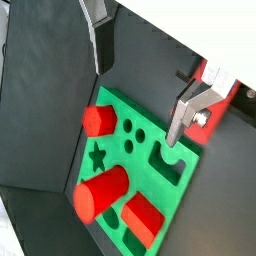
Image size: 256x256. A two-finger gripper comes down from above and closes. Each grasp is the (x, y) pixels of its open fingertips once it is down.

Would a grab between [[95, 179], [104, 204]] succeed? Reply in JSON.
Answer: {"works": false, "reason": "too_narrow"}

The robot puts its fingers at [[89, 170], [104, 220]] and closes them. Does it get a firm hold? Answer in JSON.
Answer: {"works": true}

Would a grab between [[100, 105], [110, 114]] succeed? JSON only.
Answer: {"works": false, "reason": "too_narrow"}

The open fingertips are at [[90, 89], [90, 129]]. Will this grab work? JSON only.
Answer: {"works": false, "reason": "slips"}

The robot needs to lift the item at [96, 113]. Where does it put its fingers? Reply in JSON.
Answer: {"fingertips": [[101, 99], [103, 141]]}

